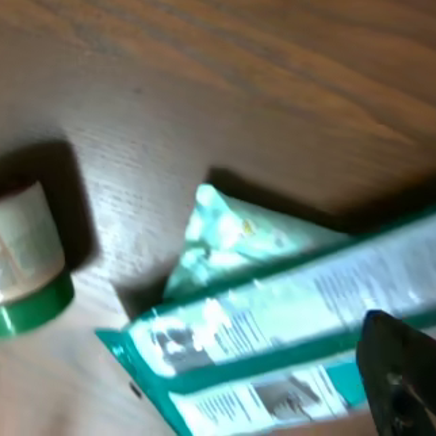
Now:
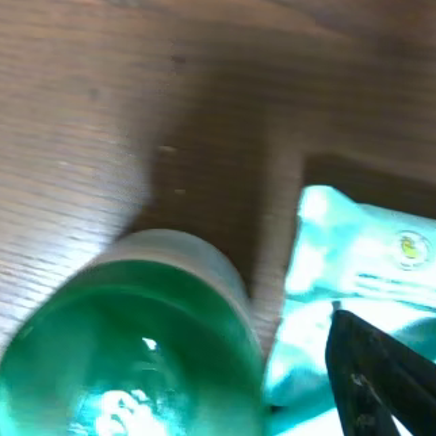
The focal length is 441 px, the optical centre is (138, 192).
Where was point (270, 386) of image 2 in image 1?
[171, 290]
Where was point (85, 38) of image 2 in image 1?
[76, 68]
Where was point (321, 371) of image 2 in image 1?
on the gripper
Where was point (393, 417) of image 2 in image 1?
on the gripper
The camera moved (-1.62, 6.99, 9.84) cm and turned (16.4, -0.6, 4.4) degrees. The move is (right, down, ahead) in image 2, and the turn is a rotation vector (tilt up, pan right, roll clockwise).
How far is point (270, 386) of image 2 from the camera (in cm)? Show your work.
Match in image 1: (171, 290)
Lens distortion: small
Without the rotation = (171, 290) rotated by (-16.4, 0.6, -4.4) degrees = (193, 432)
Disparity in x = 193 - 270 = -77 px
Pixels from centre = 193 - 138 = 55 px
Depth = (focal length * move right - pixels from centre * move ahead) / disparity = (441 * (-1.62) - 55 * 9.84) / (-77) = (-714.42 - 541.2) / (-77) = -1255.62 / (-77) = 16.3 cm
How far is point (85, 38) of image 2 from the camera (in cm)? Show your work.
Match in image 1: (76, 68)
Lens distortion: small
Without the rotation = (76, 68) rotated by (-16.4, 0.6, -4.4) degrees = (79, 202)
Disparity in y = 202 - 38 = 164 px
Pixels from centre = 202 - 192 = 10 px
Depth = (focal length * move down - pixels from centre * move ahead) / disparity = (441 * 6.99 - 10 * 9.84) / 164 = (3082.59 - 98.4) / 164 = 2984.19 / 164 = 18.2 cm
